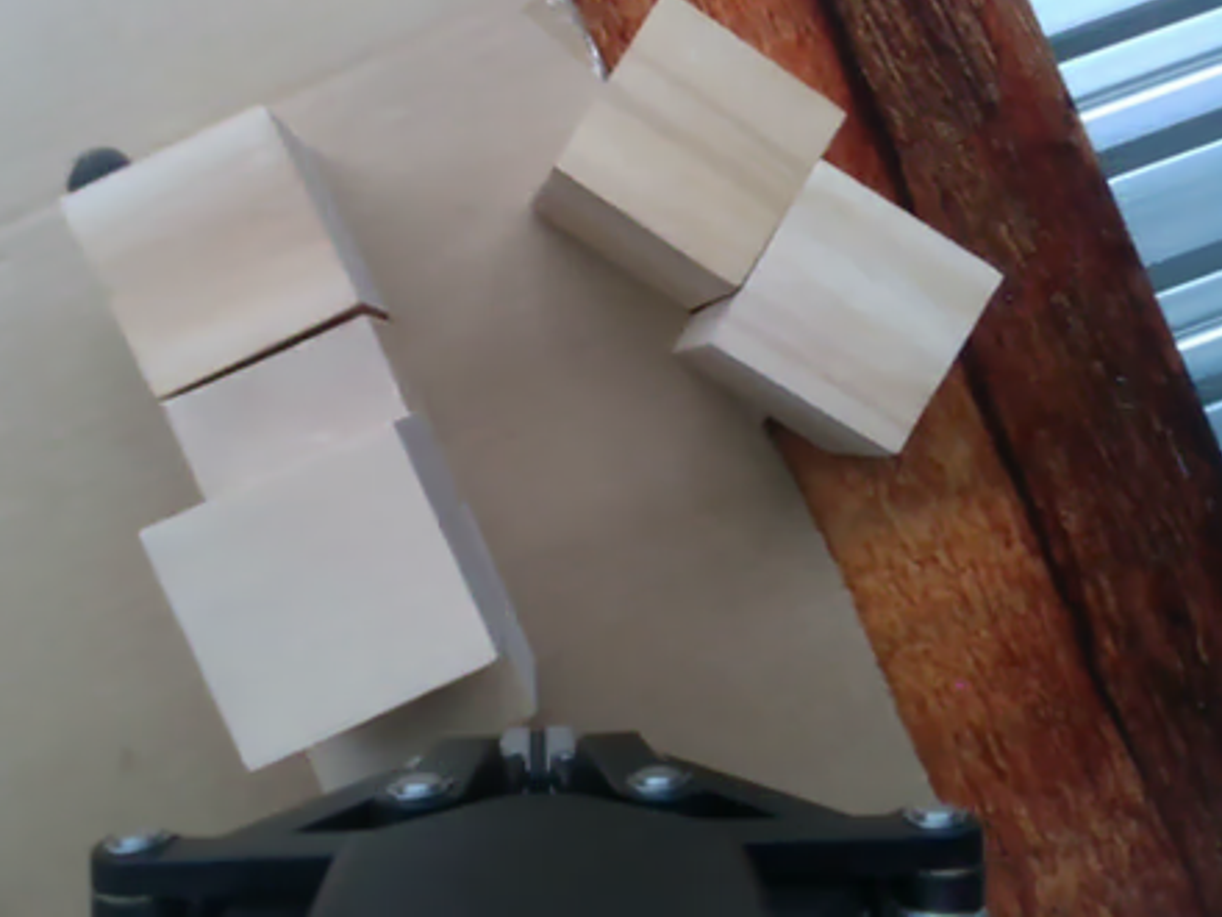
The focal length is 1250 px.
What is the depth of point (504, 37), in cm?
39.4
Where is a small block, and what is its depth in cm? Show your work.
Pixel: (834, 343)
Edge pixels: (758, 262), (943, 380)
Apparent span = sqrt((943 - 758)**2 + (380 - 262)**2) = 219 px
Real span ~ 6.0 cm
Depth = focal length * real span / apparent span = 1250 * 6.0 / 219 = 34.2 cm
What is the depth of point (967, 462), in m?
0.405
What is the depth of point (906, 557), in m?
0.405
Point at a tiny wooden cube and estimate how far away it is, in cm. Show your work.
Pixel: (209, 234)
Edge pixels: (111, 305), (329, 202)
Apparent span = sqrt((329 - 111)**2 + (305 - 202)**2) = 241 px
Real span ~ 6.4 cm
Depth = focal length * real span / apparent span = 1250 * 6.4 / 241 = 33.2 cm
